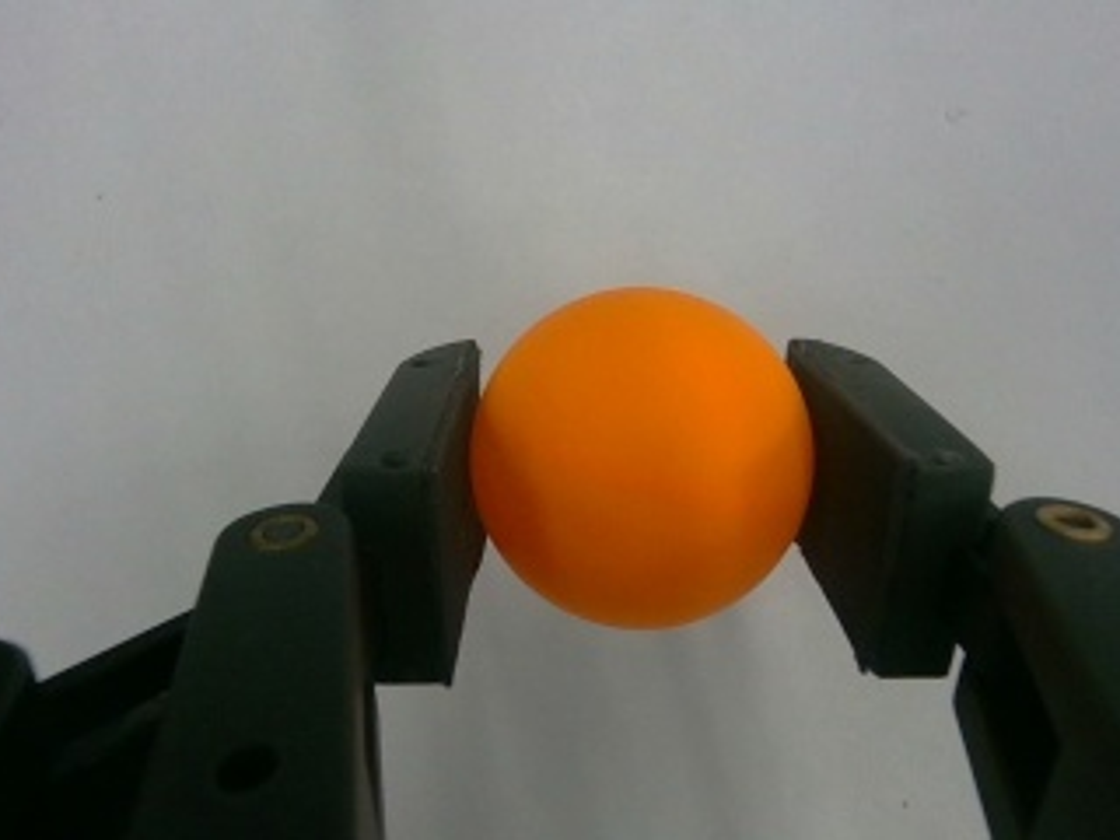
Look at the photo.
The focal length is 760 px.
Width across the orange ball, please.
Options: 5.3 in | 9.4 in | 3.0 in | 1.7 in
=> 1.7 in
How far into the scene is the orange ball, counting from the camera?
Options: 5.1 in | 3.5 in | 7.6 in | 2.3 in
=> 3.5 in
